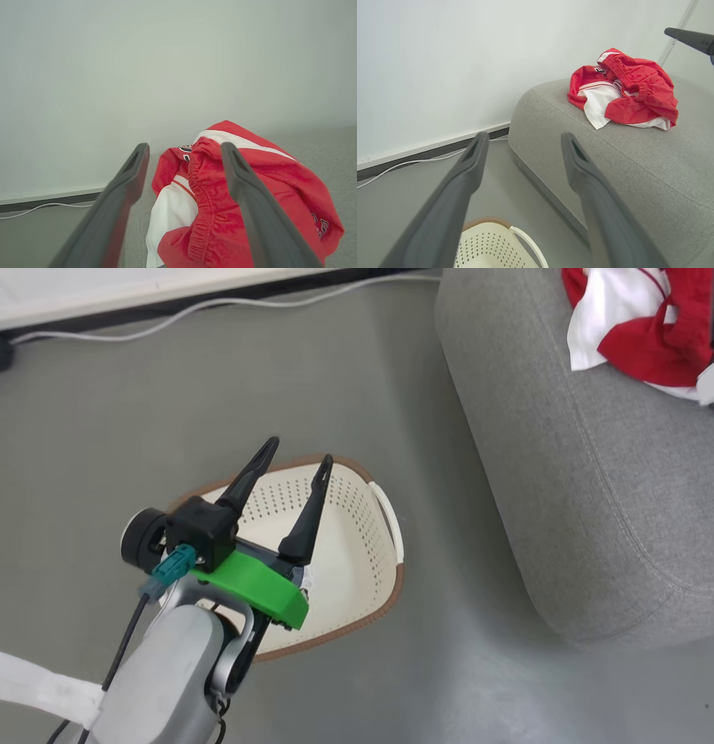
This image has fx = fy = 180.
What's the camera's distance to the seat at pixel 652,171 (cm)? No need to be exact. 34 centimeters
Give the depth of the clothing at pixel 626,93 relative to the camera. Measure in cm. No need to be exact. 40 centimeters
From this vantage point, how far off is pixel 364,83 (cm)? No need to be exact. 35 centimeters
